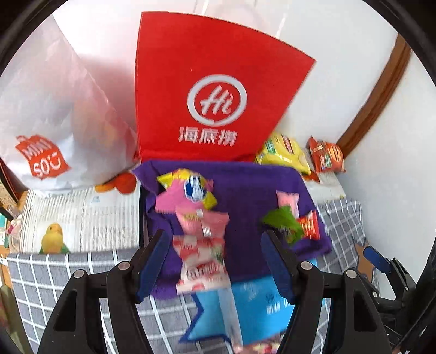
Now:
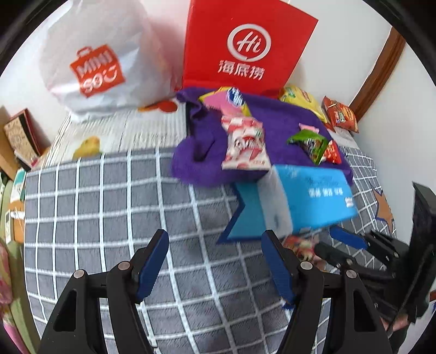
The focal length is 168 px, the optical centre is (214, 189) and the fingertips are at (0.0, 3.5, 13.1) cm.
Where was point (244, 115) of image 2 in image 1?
[206, 210]
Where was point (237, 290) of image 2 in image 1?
out of view
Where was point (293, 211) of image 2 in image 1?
[245, 332]
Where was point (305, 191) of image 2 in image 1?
[262, 309]
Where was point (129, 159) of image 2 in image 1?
[91, 265]
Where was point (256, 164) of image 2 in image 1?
[214, 282]
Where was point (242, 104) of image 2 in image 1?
[203, 196]
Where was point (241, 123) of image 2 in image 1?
[195, 244]
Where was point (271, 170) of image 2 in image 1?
[229, 290]
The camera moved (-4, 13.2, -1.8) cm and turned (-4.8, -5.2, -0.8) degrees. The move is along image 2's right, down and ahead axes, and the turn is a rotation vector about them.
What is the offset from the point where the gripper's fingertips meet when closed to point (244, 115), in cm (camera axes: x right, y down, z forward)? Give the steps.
Match in image 1: (206, 210)
Lens distortion: too large to triangulate
Depth by eye ≈ 26.0 cm
Right of the camera ≈ 5.0 cm
Down from the camera ≈ -12.5 cm
From the fingertips = (right, down, depth) - fingertips = (5.0, -12.5, 26.0) - (0.0, 3.5, 13.1) = (5.0, -16.0, 12.9) cm
Would closing now pinch that exact spot? no
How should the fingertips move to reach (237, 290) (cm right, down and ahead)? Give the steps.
Match in image 1: out of view, so can't triangulate
Depth by eye ≈ 16.7 cm
Right of the camera ≈ 2.6 cm
Down from the camera ≈ 11.7 cm
From the fingertips = (right, down, depth) - fingertips = (2.6, 11.7, 16.7) - (0.0, 3.5, 13.1) = (2.6, 8.2, 3.6) cm
Would closing now pinch that exact spot? no
